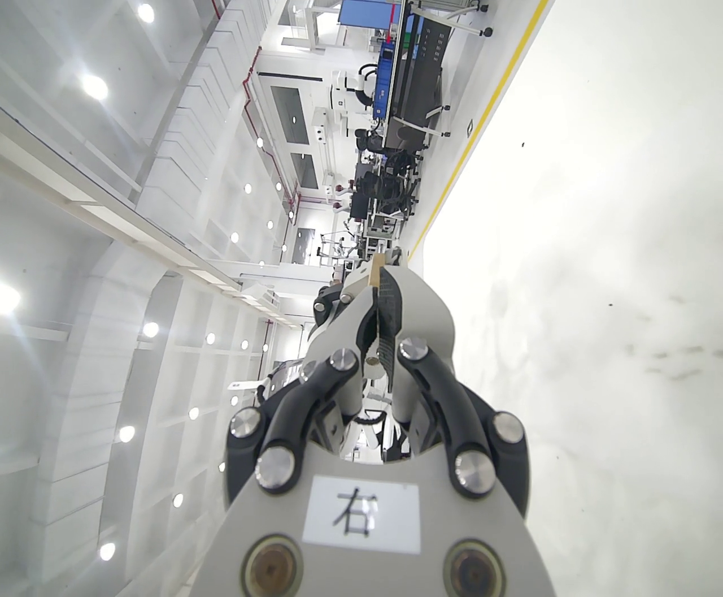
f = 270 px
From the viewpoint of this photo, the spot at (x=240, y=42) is 4.3 meters away.
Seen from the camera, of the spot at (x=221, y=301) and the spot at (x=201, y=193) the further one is the spot at (x=221, y=301).
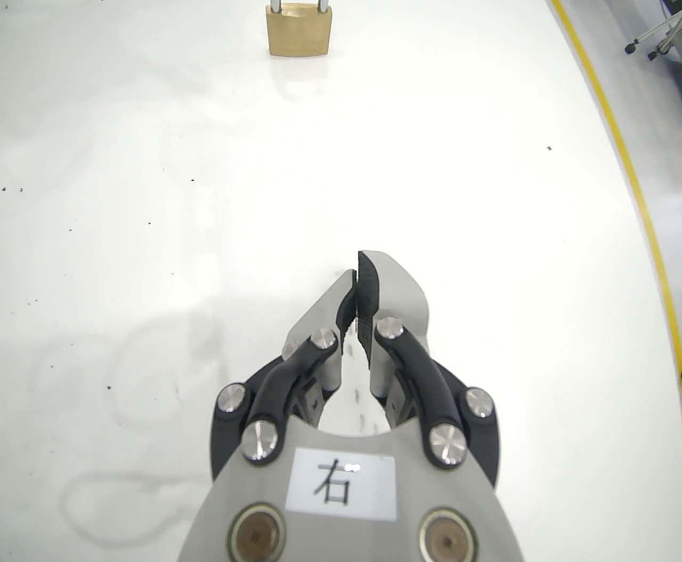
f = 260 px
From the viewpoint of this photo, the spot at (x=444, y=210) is 0.2 meters away.
